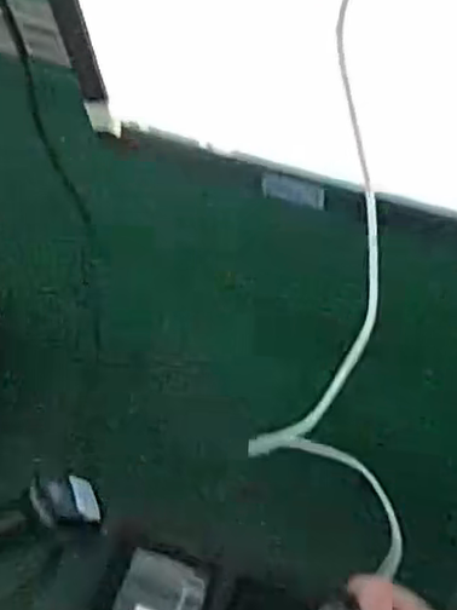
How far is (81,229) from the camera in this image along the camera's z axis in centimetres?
81.9

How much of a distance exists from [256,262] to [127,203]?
5.82 inches

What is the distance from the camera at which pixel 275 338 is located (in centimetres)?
76.4

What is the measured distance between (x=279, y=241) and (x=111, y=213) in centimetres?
18.0

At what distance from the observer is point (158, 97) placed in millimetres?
506

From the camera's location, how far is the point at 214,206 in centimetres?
77.9

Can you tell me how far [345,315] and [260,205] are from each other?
5.26 inches

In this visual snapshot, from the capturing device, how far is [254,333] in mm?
774

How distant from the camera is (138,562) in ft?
2.391

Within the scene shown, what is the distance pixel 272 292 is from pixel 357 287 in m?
0.087

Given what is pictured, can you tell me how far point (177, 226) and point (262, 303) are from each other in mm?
117

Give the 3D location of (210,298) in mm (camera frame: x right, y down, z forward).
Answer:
(-18, -6, 790)

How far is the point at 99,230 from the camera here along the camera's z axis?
0.817 m

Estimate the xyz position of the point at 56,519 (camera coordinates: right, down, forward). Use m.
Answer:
(-0.172, 0.214, 0.772)

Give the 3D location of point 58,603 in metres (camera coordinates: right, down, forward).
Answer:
(-0.160, 0.281, 0.725)

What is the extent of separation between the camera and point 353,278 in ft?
2.349

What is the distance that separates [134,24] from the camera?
48.6cm

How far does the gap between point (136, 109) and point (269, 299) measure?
0.301 meters
